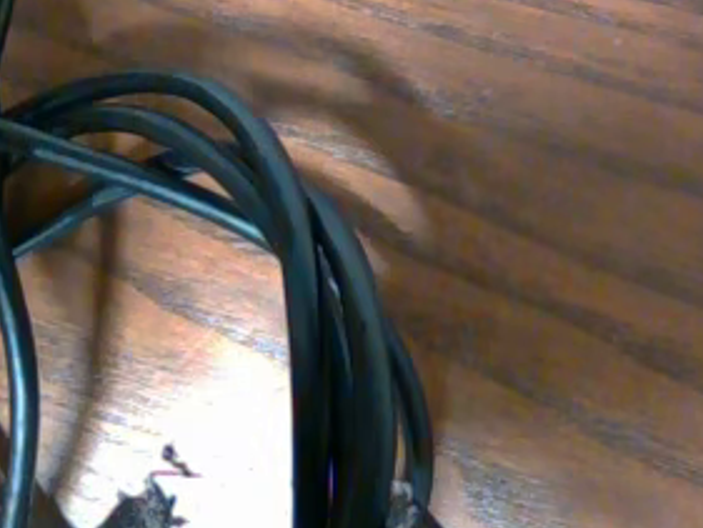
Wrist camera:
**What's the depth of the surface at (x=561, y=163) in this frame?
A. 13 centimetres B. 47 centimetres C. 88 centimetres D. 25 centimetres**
A

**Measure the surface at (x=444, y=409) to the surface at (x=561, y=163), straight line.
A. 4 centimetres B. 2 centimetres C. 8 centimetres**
A

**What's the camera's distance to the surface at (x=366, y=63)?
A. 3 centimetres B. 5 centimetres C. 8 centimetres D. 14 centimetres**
D

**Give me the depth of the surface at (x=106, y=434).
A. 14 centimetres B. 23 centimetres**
A

